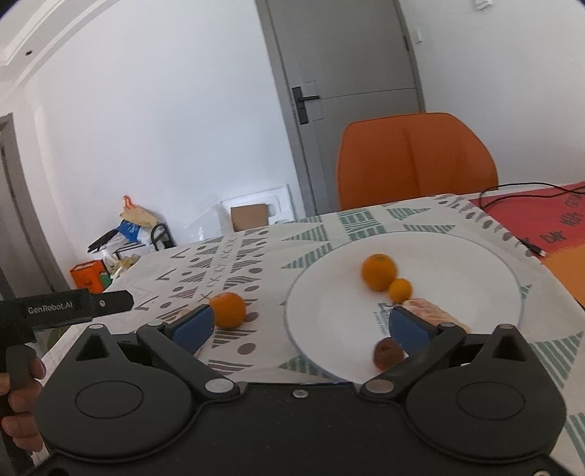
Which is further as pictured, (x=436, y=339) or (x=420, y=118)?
(x=420, y=118)

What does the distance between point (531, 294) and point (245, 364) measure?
0.927ft

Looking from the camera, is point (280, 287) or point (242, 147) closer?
point (280, 287)

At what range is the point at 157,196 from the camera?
5.687 feet

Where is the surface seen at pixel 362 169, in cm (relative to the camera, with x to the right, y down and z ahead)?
(15.9, -18.7, 67.4)

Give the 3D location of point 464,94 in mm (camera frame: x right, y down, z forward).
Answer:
(762, -685, 959)

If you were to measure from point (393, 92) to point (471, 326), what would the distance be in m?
1.633

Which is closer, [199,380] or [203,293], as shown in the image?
[199,380]

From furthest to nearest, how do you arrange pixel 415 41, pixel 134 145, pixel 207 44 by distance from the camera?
pixel 134 145 > pixel 207 44 > pixel 415 41

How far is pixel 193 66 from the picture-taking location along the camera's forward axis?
1.368 meters

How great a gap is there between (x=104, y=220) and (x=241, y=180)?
125.5cm

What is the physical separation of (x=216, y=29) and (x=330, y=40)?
2.349 feet

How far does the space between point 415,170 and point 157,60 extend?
5.702 ft

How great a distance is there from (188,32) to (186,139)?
756 mm

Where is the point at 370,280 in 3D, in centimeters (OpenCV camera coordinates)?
(7.0, 3.8, 26.3)

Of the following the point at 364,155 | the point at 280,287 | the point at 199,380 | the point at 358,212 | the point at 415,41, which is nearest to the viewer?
the point at 199,380

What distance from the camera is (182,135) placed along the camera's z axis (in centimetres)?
156.1

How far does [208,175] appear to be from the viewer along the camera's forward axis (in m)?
1.675

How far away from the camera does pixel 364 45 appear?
129.9 centimetres

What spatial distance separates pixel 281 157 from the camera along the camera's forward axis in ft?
5.316

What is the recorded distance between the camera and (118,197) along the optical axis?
173.7 centimetres

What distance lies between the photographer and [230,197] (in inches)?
68.17

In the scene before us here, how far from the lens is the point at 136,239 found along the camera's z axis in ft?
5.288
